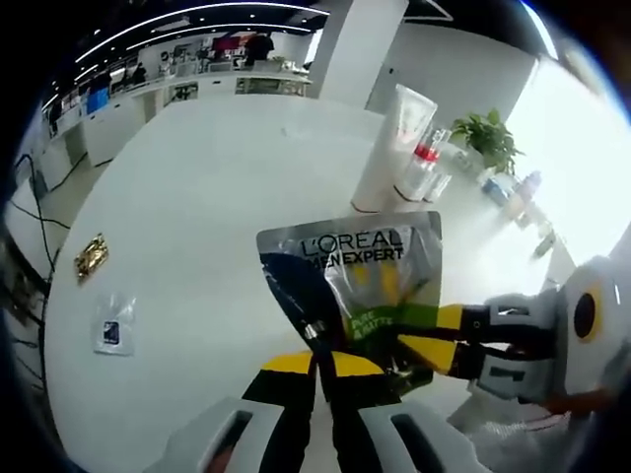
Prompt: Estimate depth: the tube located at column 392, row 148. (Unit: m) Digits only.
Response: 0.177

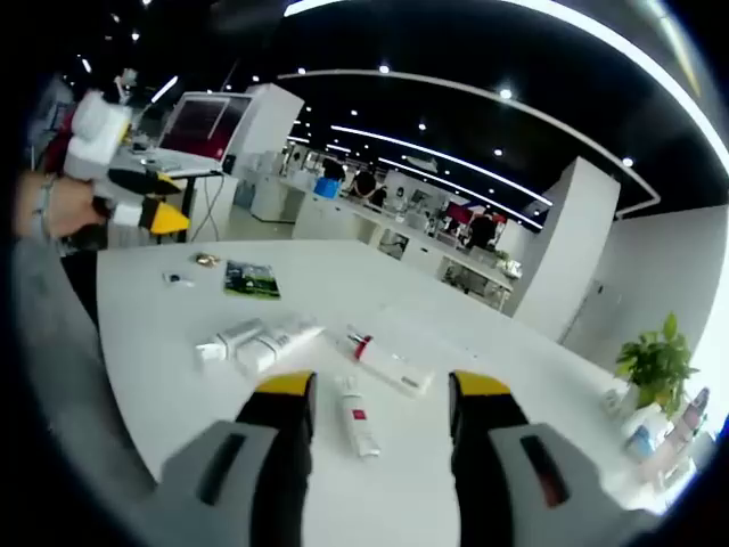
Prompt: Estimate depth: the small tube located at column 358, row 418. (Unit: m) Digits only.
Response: 0.227

